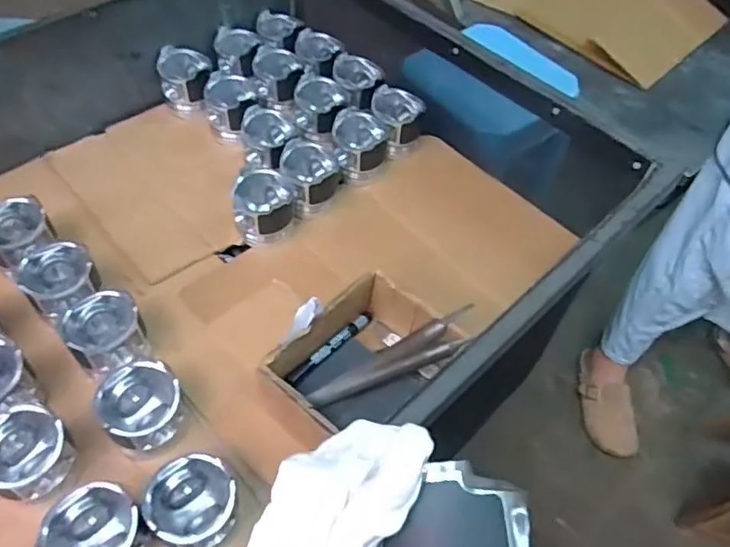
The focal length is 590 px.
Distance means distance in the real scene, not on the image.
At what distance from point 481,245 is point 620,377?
53.7 cm

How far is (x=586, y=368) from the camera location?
1270 millimetres

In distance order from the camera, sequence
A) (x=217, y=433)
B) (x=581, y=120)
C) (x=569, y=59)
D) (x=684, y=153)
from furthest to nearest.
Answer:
(x=569, y=59)
(x=684, y=153)
(x=581, y=120)
(x=217, y=433)

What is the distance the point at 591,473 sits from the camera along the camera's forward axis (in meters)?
1.085

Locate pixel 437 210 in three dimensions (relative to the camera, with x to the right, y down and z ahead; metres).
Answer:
(0.110, -0.095, 0.897)

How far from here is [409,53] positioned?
3.549ft

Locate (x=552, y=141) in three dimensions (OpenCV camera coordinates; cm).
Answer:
(37.9, -26.6, 120.0)

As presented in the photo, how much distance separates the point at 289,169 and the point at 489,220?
12.30 inches

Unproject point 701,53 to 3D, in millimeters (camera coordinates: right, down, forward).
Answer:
(919, -600, 1624)

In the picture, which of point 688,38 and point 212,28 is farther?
point 688,38

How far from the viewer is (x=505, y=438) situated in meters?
1.112

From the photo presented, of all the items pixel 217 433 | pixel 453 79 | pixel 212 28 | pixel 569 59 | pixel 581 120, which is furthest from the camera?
pixel 569 59

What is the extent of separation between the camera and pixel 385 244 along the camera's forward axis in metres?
0.837

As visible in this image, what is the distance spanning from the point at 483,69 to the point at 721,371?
86.9cm

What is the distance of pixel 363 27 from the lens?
1045mm

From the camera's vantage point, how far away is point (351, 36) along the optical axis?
1054 millimetres

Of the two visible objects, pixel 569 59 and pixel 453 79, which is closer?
pixel 453 79

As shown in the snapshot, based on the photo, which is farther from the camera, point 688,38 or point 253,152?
point 688,38

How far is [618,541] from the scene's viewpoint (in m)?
1.006

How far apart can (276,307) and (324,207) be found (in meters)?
0.180

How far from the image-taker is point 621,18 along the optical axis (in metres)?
1.651

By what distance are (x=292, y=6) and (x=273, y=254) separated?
481mm

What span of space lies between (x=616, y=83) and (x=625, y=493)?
1.032 metres
